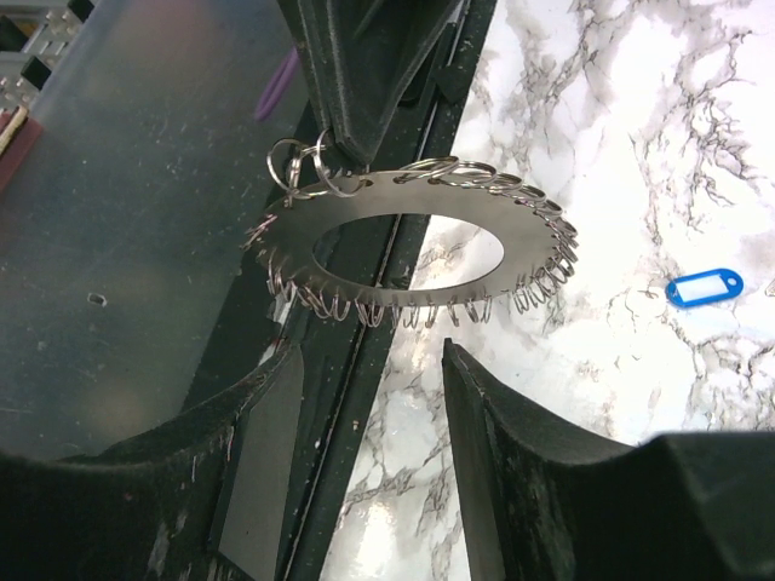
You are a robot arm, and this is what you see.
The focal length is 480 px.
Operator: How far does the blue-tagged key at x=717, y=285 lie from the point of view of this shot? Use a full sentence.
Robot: In this image, the depth of the blue-tagged key at x=717, y=285 is roughly 32.0 centimeters.
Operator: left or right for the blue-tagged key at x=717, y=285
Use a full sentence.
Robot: Relative to the end effector, the blue-tagged key at x=717, y=285 falls on the right.
